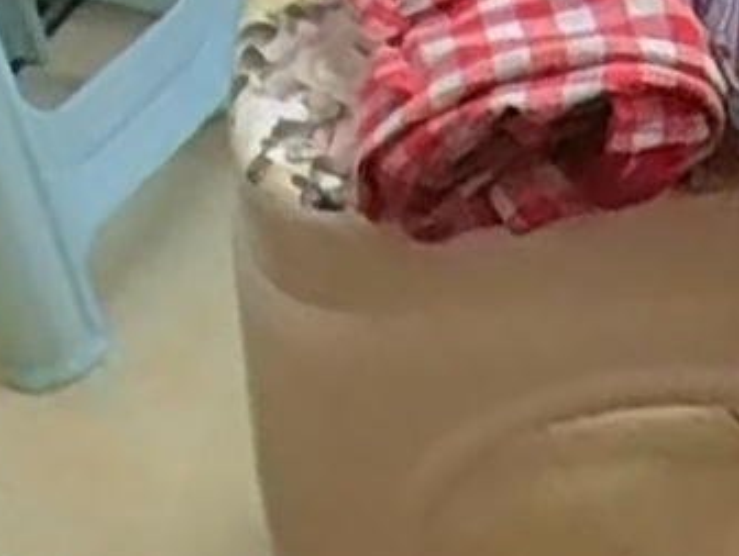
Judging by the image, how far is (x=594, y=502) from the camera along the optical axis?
90.6cm

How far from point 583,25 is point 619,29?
0.012 metres

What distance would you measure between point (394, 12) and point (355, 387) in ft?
0.456

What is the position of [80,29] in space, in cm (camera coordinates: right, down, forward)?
(-26.2, -22.7, 141.2)

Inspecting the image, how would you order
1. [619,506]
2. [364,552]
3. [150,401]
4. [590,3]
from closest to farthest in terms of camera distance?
1. [590,3]
2. [364,552]
3. [619,506]
4. [150,401]

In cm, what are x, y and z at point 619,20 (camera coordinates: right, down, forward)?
(7.7, -7.9, 46.2)

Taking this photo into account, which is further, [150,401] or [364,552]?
[150,401]

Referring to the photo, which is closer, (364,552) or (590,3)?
(590,3)

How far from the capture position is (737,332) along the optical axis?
522 mm

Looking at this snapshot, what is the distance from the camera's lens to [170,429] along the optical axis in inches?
42.60

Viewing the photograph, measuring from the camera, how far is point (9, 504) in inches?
45.40

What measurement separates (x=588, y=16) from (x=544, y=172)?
5.2 cm

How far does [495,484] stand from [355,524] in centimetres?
32.1

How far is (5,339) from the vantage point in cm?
112.8

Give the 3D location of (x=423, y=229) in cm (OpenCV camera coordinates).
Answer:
(1.8, -1.6, 49.4)

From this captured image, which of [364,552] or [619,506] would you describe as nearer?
[364,552]

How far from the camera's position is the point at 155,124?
127.0 cm

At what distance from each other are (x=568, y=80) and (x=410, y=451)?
18.2 cm

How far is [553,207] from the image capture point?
47.9cm

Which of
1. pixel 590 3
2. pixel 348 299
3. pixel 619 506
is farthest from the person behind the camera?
pixel 619 506

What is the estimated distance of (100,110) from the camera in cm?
126.8

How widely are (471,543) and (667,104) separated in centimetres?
52.0

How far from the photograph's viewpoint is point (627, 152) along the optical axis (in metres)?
0.452
